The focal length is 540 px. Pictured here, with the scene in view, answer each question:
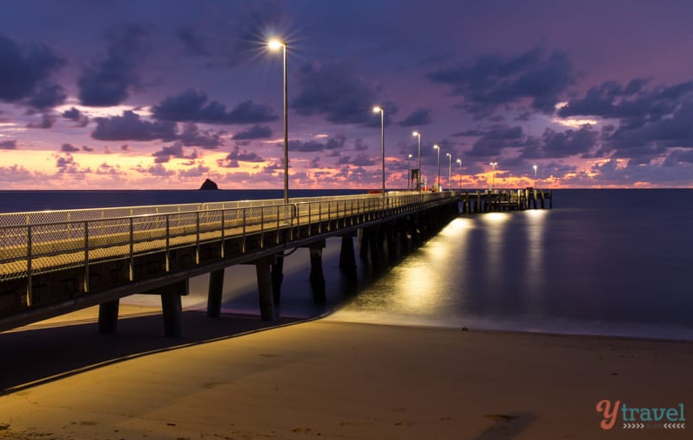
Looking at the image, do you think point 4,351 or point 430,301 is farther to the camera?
point 430,301

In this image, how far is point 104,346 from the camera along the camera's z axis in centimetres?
1133

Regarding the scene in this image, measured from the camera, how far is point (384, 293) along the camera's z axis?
26153 millimetres

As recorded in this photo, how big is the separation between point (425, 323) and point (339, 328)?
531cm

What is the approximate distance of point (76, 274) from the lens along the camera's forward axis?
9.54 metres

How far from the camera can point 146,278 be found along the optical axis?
11374 millimetres

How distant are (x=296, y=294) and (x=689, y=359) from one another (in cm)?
1753

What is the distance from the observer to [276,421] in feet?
23.5

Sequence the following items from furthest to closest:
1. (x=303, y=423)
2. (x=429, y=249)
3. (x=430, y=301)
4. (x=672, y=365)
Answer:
(x=429, y=249)
(x=430, y=301)
(x=672, y=365)
(x=303, y=423)

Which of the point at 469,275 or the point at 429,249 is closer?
the point at 469,275

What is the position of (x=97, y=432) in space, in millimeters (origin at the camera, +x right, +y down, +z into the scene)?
(-2938, 2511, 6361)

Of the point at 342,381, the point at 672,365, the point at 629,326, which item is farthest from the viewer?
the point at 629,326

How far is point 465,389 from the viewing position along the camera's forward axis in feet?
29.7

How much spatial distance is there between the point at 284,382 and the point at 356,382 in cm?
124

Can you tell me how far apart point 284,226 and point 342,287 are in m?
9.81

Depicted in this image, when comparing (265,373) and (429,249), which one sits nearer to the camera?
(265,373)

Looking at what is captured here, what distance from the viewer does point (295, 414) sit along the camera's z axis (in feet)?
24.5

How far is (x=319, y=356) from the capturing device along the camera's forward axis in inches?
447

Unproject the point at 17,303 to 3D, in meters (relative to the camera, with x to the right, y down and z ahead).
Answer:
(-5.07, 1.29, 8.31)

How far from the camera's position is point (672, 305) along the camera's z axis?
2389cm

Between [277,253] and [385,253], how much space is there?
24.6m

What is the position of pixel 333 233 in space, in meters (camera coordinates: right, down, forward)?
(-0.59, 0.61, 23.59)

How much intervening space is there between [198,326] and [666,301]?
21083 millimetres
